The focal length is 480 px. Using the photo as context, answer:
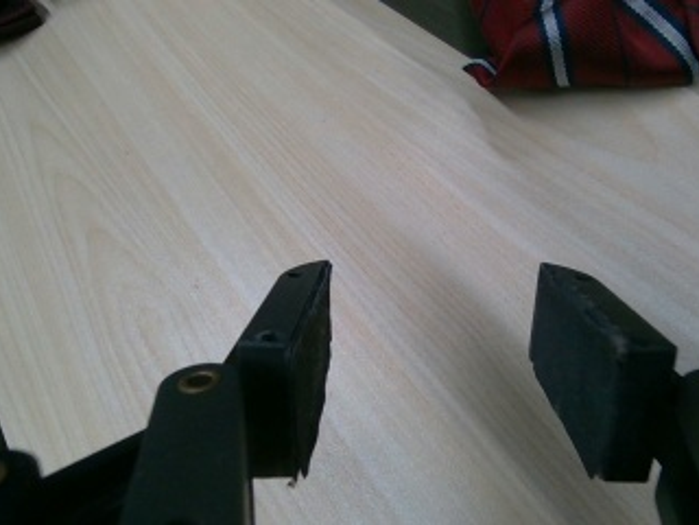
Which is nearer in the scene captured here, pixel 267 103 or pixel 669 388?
pixel 669 388

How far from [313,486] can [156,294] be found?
9.6 centimetres

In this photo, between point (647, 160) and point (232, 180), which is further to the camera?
point (232, 180)

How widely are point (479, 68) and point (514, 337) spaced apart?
90 mm

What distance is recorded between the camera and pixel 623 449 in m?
0.07

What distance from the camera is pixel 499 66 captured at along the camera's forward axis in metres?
0.14

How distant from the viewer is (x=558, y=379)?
0.283ft

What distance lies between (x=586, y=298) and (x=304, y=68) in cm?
16.4

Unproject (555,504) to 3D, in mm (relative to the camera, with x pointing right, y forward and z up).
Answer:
(55, 123, -65)

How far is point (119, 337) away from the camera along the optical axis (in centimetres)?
19.1

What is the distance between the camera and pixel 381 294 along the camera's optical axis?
159 millimetres

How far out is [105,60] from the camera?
0.25 m

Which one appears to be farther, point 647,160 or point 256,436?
point 647,160

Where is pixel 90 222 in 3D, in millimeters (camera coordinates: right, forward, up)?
(-113, 217, 18)

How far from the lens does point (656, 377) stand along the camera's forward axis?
0.213 ft

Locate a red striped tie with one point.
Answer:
[621,42]

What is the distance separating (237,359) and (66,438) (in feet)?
0.49

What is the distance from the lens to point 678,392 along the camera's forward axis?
0.06 metres
